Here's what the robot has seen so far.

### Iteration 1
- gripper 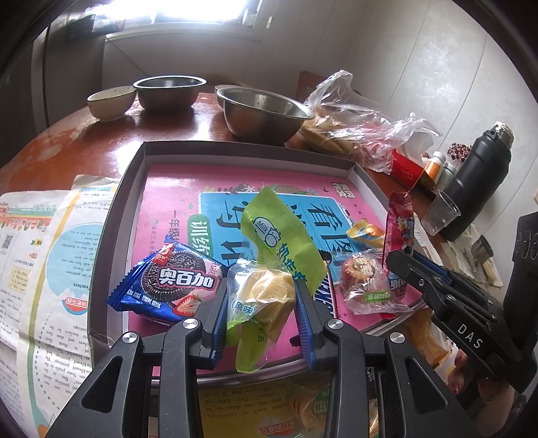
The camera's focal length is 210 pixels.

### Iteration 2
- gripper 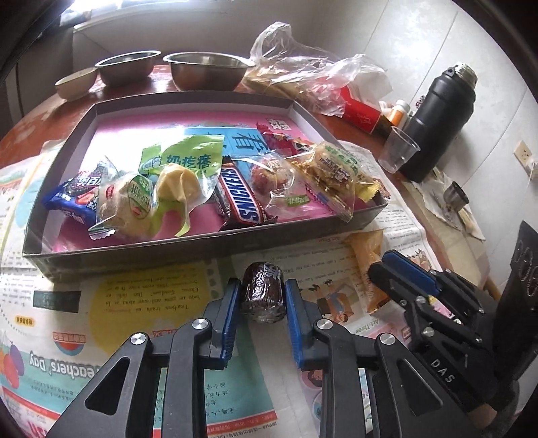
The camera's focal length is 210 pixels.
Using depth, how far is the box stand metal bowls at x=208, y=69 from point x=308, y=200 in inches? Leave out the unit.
10.6
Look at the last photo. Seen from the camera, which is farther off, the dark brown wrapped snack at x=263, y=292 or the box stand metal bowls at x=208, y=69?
box stand metal bowls
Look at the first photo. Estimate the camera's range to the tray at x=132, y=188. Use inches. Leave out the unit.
6.4
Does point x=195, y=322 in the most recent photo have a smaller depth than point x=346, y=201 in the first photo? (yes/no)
Yes
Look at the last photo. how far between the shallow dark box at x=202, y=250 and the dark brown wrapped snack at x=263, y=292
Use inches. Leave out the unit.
1.8
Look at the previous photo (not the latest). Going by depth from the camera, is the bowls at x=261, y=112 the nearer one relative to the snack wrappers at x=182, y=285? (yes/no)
No
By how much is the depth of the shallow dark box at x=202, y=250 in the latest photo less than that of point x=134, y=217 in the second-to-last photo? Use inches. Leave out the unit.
1.4
